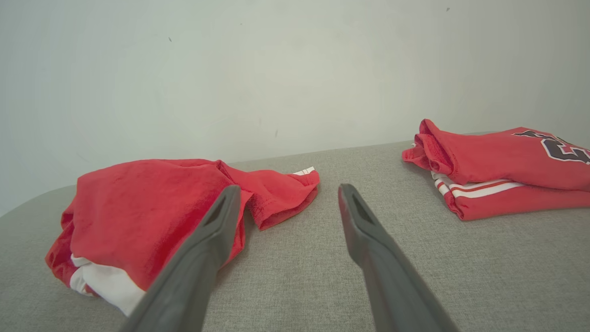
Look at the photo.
depth from camera for point (197, 78)
Options: 2.344 metres | 0.603 metres | 1.490 metres | 0.948 metres
Answer: 0.603 metres
depth from camera for point (522, 159)
Options: 0.153 metres | 0.268 metres
Answer: 0.268 metres
depth from camera for the garment located at (143, 206)
Options: 0.221 metres | 0.064 metres | 0.119 metres | 0.034 metres
Answer: 0.221 metres
depth from camera for the jersey located at (508, 171)
Options: 0.254 metres | 0.123 metres
Answer: 0.254 metres
depth from camera for point (235, 290)
Options: 0.209 metres | 0.352 metres
Answer: 0.209 metres
depth from camera for point (517, 13)
Options: 0.492 metres | 0.309 metres
Answer: 0.492 metres
From the camera, how far is point (531, 101)?
Options: 1.053 metres | 0.553 metres | 0.291 metres
Answer: 0.553 metres
Taking point (379, 28) as the closer one, how much farther is point (297, 150)?
Options: 0.497 metres | 0.117 metres | 0.190 metres | 0.307 metres
Answer: 0.117 metres
